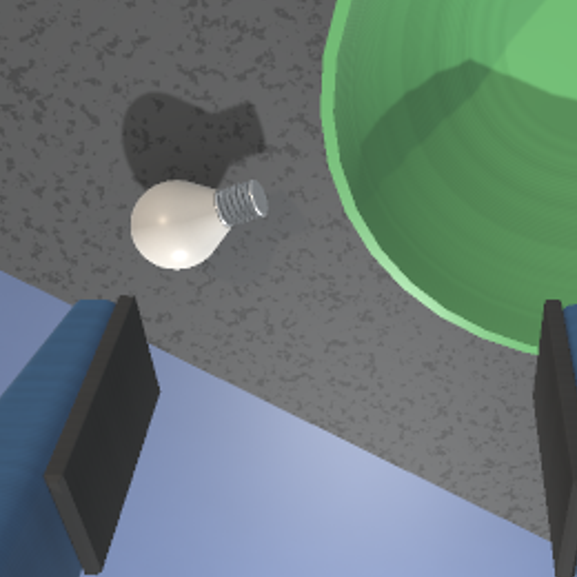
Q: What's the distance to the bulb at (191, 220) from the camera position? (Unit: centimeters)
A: 25.4 centimeters.
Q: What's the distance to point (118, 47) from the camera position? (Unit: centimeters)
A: 24.3 centimeters.
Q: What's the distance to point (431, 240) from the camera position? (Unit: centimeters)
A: 23.5 centimeters.
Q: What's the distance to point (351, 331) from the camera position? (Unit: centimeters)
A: 31.0 centimeters.
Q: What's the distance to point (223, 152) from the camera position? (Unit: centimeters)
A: 26.4 centimeters.
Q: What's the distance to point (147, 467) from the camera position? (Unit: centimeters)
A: 37.0 centimeters.
